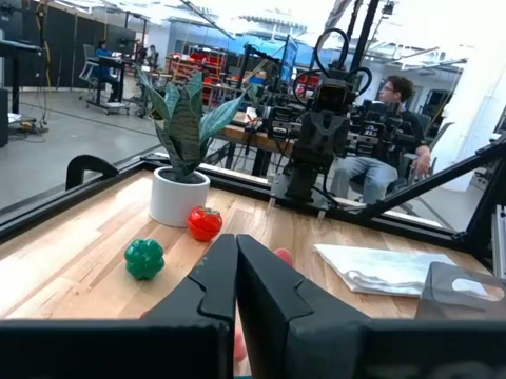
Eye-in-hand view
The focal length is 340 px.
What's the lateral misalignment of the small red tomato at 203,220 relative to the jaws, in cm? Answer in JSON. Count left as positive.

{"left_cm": 2.0}

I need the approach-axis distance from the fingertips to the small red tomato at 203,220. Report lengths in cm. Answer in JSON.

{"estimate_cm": 37.4}

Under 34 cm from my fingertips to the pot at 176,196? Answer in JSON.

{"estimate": false}

